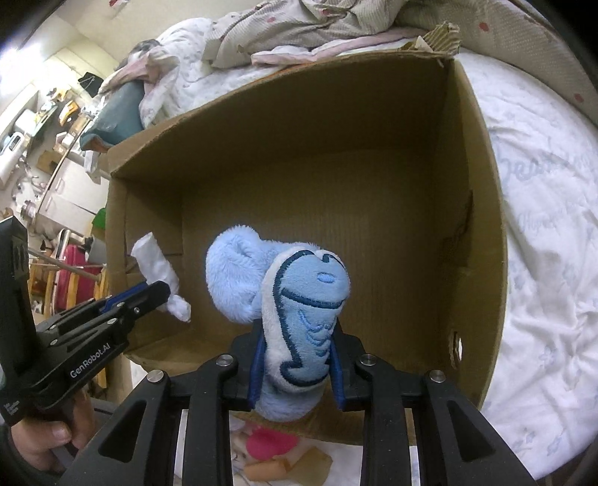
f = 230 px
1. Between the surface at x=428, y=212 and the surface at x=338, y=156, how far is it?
8.7 cm
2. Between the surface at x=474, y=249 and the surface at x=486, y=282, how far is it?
2.1 cm
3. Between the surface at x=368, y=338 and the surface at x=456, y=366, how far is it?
7.9 cm
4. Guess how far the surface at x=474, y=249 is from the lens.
8.7 cm
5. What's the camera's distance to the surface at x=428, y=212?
15.4 cm
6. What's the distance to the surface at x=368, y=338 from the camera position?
17.2 cm
